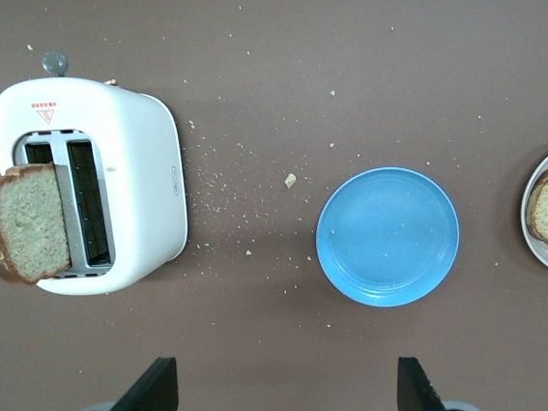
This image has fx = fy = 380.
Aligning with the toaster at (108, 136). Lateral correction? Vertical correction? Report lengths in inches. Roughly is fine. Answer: Translate 7 in to the left and 5 in up.
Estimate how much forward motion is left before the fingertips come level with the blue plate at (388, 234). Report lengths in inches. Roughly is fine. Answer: 15 in.
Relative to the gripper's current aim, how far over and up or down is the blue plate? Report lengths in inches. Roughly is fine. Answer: Approximately 5 in to the right and 1 in up.
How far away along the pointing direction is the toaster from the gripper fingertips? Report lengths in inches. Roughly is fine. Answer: About 8 in.
